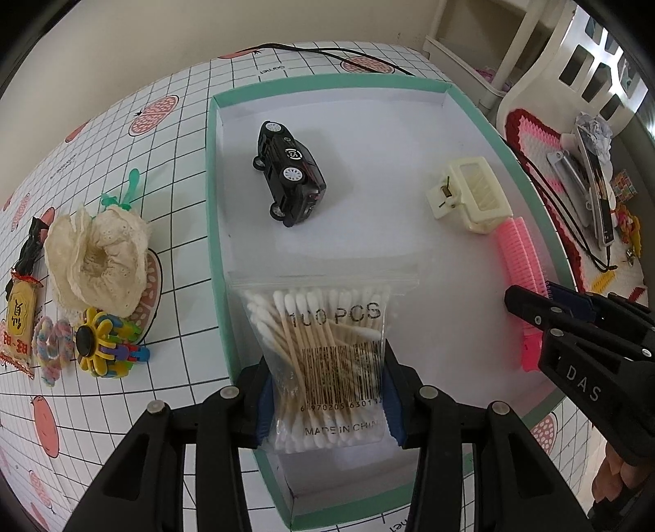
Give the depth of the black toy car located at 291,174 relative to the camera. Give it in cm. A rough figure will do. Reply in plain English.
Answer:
From the lens, the black toy car located at 291,174 is about 13cm away.
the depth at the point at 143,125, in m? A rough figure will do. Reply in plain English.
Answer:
The camera is separated from the point at 143,125 by 0.19m.
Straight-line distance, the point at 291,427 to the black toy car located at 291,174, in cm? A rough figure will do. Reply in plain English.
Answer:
Measured in 3D, the distance from the point at 291,427 to the black toy car located at 291,174 is 13cm.
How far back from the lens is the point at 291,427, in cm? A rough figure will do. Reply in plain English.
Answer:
The depth of the point at 291,427 is 9cm.
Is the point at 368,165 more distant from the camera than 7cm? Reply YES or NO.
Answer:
YES.
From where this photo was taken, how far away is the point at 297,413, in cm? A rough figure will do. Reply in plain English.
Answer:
In camera coordinates, the point at 297,413 has a depth of 9cm.
